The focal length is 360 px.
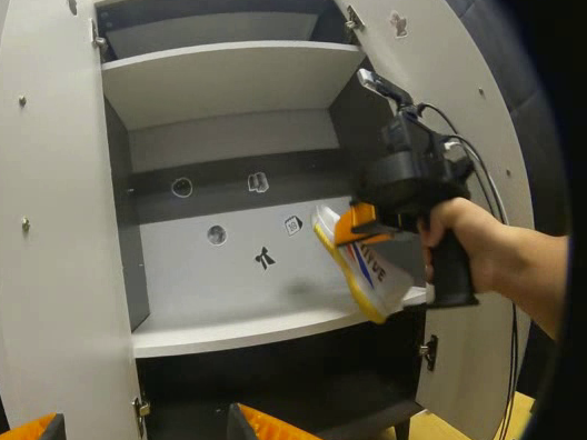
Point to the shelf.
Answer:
[235, 330]

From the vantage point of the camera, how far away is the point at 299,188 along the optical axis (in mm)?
704

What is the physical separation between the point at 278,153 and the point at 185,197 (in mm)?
211

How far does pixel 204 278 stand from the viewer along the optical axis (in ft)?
2.070

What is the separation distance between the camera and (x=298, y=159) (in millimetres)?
711

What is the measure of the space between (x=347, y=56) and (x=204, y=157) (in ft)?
1.147

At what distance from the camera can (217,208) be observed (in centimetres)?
65.5

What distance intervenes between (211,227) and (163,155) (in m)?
0.183

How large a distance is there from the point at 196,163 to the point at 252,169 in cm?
11.0

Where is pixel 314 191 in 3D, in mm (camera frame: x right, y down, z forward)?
(43, -63, 711)

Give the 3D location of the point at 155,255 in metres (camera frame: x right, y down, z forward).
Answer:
(-0.253, 0.073, 0.612)

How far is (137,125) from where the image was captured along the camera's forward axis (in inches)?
24.31

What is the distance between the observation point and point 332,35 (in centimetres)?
58.6

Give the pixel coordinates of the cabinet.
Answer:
(229, 80)

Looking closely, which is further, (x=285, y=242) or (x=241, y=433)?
(x=285, y=242)

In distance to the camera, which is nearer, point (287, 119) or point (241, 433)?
point (241, 433)

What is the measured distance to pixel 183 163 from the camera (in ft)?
2.120

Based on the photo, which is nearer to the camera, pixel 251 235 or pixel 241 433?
pixel 241 433

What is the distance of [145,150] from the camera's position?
62.7cm
